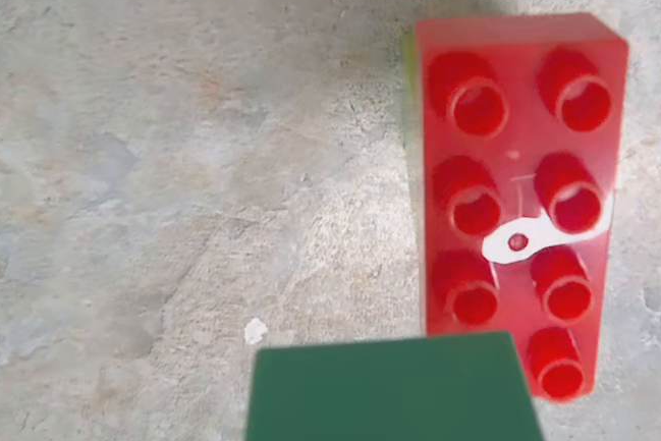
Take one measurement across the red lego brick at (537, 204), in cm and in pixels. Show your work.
Real size ≈ 3.1 cm
Edges: (424, 194), (610, 211)
Apparent size = √((610 - 424)² + (211 - 194)²) = 187 px
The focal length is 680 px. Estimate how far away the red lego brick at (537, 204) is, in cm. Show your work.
Depth = focal length × real size / apparent size = 680 × 3.1 / 187 = 11.3 cm
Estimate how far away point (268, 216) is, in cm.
19.1
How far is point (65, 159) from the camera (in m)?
0.18
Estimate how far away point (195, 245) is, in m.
0.19
